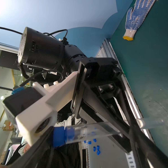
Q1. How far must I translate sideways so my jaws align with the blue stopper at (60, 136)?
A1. In the left-right direction, the blue stopper at (60, 136) is displaced from the claw by 30 millimetres to the left.

